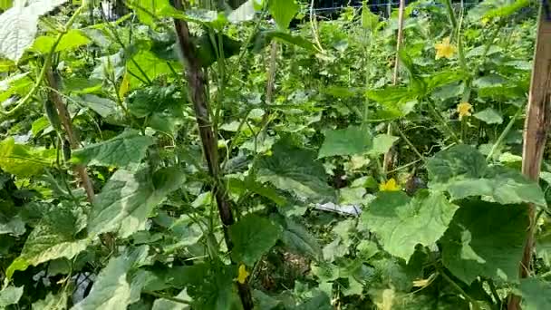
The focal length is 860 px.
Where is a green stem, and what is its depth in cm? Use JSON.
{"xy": [503, 134], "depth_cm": 128.6}
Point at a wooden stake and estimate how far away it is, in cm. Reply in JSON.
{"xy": [69, 132], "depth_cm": 161.0}
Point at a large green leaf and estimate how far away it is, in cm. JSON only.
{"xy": [479, 178], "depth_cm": 123.3}
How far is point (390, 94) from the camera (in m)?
1.304
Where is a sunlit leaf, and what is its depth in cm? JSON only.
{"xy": [130, 200], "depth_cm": 130.2}
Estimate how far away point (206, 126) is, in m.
1.317
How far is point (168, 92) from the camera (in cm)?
134.6
